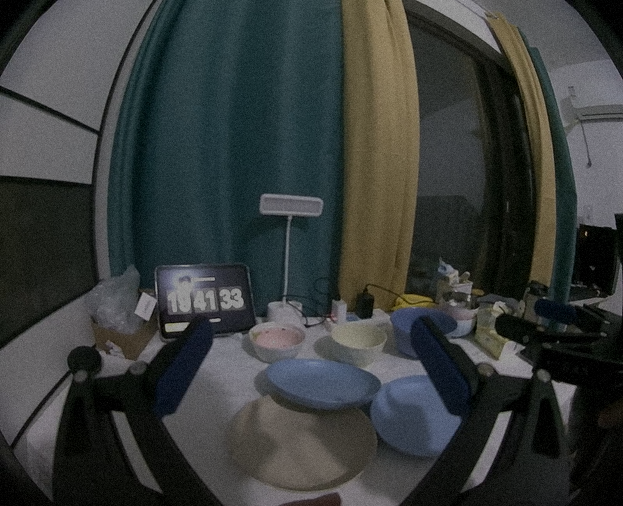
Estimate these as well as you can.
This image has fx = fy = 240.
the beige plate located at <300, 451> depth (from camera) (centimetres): 23.6
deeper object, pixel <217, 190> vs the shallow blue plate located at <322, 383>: pixel <217, 190>
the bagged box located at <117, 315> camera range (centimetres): 34.7
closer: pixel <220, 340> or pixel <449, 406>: pixel <449, 406>
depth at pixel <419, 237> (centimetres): 117.2
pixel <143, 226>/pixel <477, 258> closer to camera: pixel <143, 226>
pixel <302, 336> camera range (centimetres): 49.4
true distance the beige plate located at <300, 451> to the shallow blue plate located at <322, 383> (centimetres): 17.0
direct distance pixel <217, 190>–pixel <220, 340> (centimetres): 38.7
